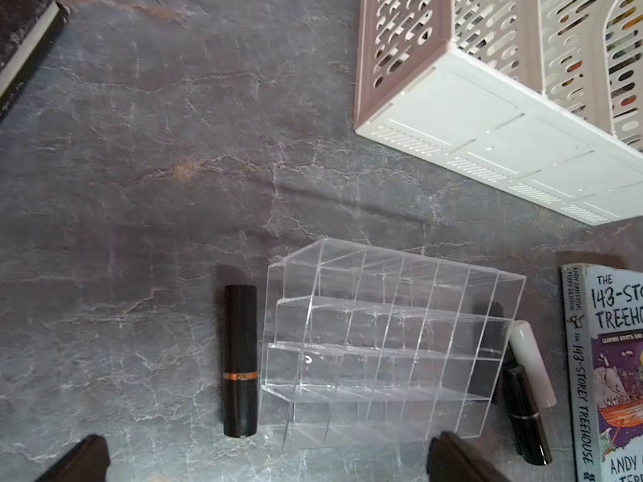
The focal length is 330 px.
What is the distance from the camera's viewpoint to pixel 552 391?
0.316 meters

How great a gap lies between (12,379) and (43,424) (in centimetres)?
2.6

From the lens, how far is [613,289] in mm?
378

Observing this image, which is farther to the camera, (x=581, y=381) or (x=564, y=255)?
(x=564, y=255)

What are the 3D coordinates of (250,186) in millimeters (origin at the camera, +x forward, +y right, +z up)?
(222, -48, 34)

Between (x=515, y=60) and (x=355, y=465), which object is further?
(x=515, y=60)

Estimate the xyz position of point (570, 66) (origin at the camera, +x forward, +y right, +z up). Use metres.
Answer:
(0.321, 0.201, 0.133)

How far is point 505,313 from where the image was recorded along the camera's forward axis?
33.0cm

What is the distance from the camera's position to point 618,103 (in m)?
0.362

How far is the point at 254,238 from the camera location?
21.6 cm

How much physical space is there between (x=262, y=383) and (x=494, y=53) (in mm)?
280

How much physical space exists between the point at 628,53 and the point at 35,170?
0.491 meters

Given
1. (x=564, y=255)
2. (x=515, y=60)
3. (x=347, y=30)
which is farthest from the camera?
(x=564, y=255)

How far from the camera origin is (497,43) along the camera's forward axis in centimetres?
28.7

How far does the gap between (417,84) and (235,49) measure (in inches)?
4.88

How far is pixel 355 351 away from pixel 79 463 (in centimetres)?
18.7

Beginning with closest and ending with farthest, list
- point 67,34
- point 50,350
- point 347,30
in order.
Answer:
point 50,350
point 67,34
point 347,30

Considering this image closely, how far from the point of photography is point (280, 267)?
0.221 m

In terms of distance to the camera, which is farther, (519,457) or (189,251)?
(519,457)

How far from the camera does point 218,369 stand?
7.42 inches

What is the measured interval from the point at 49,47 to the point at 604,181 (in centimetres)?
42.8

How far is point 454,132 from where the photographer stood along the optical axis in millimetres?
274

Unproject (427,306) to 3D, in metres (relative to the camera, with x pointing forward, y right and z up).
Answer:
(0.282, 0.082, -0.050)
